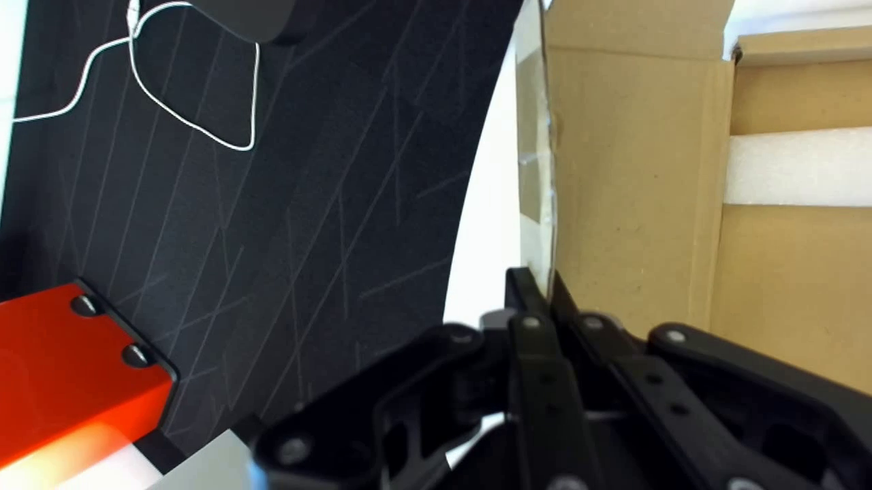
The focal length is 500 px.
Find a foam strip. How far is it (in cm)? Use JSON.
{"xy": [800, 167], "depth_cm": 25.9}
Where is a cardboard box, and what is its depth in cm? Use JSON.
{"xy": [746, 271], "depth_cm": 24.7}
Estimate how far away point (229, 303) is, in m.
1.527
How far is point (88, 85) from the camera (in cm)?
155.6
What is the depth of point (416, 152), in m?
1.164
